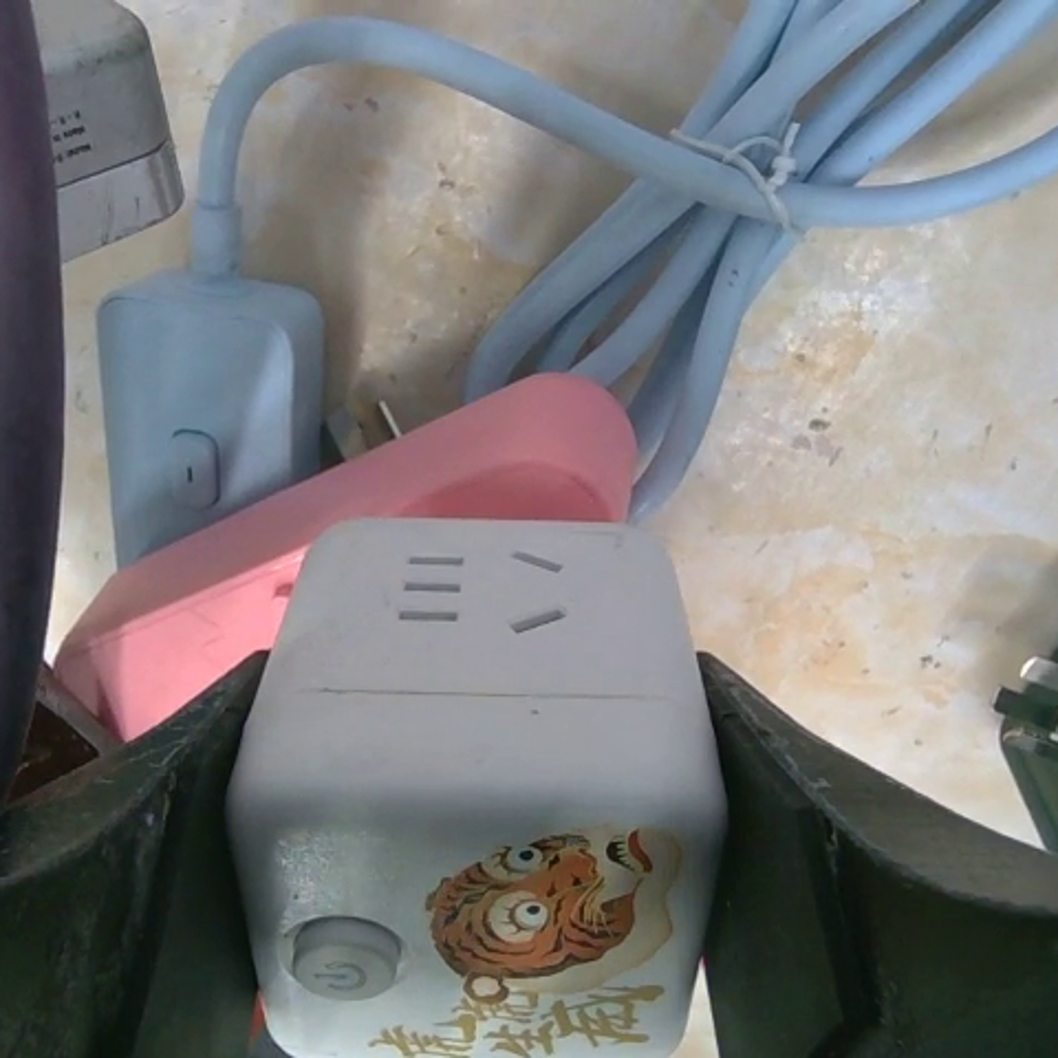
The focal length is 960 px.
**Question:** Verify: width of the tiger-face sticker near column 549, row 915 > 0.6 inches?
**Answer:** Yes

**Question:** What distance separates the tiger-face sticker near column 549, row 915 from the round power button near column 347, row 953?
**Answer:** Around 1 inch

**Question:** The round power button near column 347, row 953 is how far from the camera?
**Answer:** Around 4 inches

